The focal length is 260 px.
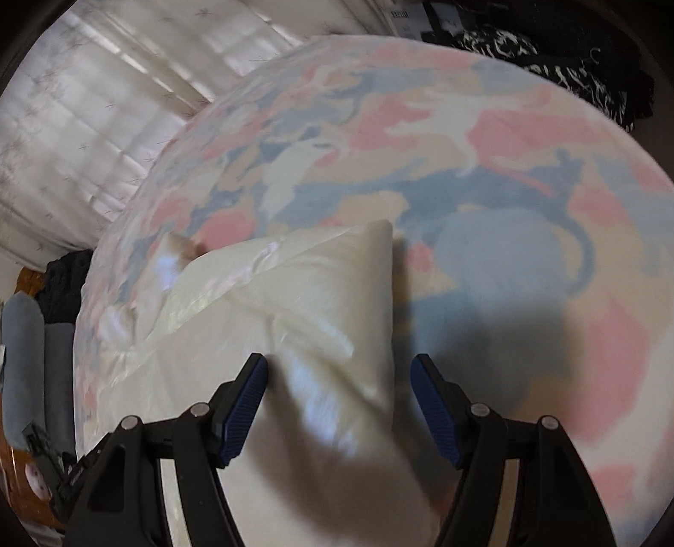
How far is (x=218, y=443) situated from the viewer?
6.0 cm

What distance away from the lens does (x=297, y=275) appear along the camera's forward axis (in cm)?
14.6

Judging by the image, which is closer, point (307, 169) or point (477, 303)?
point (477, 303)

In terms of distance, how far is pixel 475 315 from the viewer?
134mm

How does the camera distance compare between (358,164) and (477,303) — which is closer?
(477,303)

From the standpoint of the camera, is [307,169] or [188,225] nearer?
[307,169]

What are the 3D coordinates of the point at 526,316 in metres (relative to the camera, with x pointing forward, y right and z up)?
(0.117, 0.106, -0.023)

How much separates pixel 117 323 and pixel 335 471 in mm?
356

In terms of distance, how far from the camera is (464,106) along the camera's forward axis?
198mm

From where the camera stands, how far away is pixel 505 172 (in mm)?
155

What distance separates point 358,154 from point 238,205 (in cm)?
16.5

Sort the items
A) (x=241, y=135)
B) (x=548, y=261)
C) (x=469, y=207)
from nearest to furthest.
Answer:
1. (x=548, y=261)
2. (x=469, y=207)
3. (x=241, y=135)

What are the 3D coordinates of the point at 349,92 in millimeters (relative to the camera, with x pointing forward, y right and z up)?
(304, 17, 256)

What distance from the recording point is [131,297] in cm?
40.2

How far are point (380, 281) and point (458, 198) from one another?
0.093 m

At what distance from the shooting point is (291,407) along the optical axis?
0.107 m

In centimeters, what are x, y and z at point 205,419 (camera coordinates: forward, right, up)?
(6.7, -4.3, -4.6)

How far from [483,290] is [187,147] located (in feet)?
2.674

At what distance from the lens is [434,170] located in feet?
0.614

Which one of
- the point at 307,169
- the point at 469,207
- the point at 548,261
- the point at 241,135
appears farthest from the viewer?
the point at 241,135

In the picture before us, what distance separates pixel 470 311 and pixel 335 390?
0.089 metres

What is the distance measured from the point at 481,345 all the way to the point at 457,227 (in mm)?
79

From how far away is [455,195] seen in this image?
0.170 meters
